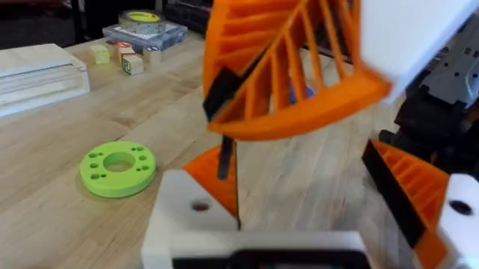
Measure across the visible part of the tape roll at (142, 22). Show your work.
Real span ≈ 10.2 cm
Opposite edges: (120, 22), (162, 22)
Apparent span = 162 − 120 = 42 px
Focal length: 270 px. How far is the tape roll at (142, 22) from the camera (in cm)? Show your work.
Distance from the camera = focal length × real span ÷ apparent span = 270 × 10.2 ÷ 42 = 65.6 cm
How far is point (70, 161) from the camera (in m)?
0.36
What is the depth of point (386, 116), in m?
0.64
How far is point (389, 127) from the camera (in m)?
0.60
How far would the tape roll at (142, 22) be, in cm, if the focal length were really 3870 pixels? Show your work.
Distance from the camera = focal length × real span ÷ apparent span = 3870 × 10.2 ÷ 42 = 939.9 cm
